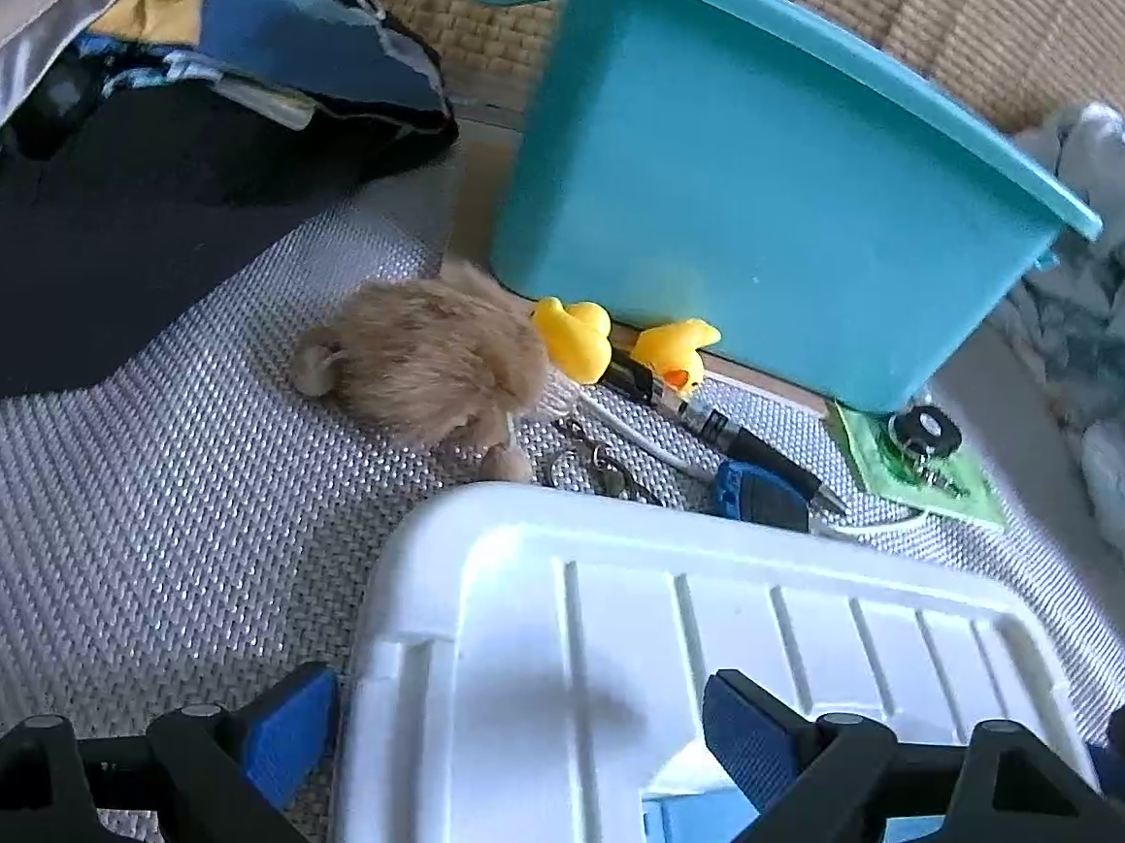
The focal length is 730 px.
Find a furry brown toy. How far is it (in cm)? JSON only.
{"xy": [436, 368], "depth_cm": 19.5}
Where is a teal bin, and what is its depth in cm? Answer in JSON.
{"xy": [746, 174], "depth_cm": 23.9}
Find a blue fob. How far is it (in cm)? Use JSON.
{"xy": [756, 494], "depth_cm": 24.3}
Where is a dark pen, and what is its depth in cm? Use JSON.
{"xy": [737, 436], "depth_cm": 26.5}
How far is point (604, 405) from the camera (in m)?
0.256
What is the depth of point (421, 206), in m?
0.331
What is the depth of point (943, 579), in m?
0.234
